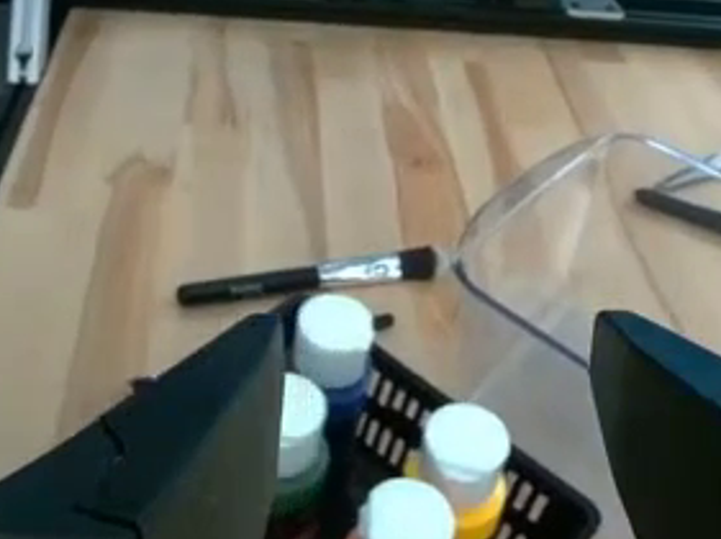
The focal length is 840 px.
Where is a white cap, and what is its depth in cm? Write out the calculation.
Location: (409, 519)
Edge pixels: (360, 537), (452, 537)
Size in pixels = 452 - 360 = 92 px
True size ~ 2.6 cm
Distance from the camera = focal length * true size / size in pixels = 840 * 2.6 / 92 = 23.7 cm
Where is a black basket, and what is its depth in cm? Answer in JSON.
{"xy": [550, 519], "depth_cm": 31.3}
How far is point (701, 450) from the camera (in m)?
0.08
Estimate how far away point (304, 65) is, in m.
0.62
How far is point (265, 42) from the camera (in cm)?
63.6
